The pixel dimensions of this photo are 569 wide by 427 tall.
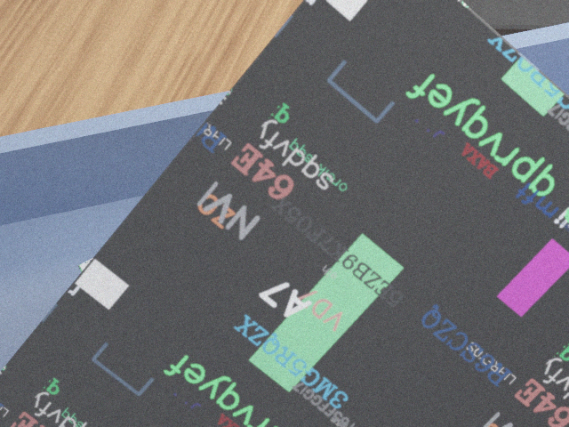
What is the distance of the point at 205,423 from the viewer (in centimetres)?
32.3

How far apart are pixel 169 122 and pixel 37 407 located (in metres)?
0.222

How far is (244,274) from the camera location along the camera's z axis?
1.012 feet

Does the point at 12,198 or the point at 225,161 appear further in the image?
the point at 12,198

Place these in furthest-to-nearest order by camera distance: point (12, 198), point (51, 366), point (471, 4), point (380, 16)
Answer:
point (471, 4)
point (12, 198)
point (51, 366)
point (380, 16)

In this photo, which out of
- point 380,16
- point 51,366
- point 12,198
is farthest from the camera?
point 12,198

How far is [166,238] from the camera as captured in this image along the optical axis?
1.006 ft

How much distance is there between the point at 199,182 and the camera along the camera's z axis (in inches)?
11.86

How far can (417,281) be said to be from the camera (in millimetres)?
307

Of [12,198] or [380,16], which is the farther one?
[12,198]

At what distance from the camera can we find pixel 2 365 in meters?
0.507

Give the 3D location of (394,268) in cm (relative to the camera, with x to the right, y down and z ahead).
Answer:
(3.8, 1.9, 30.6)

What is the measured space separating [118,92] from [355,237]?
35.0 centimetres

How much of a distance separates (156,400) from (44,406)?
42 mm

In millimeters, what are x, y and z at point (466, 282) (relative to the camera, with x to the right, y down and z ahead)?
(63, 24, 306)

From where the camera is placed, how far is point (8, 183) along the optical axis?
52.1 centimetres

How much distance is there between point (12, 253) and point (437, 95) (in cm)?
34.2

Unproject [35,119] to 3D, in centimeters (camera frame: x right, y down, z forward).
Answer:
(-17.1, -6.4, 60.1)

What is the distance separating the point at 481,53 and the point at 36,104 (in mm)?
399

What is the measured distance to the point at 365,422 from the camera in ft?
1.051

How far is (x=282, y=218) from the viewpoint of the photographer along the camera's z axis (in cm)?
30.3

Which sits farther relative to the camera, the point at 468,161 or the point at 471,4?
the point at 471,4

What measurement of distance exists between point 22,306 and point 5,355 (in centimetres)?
3.1
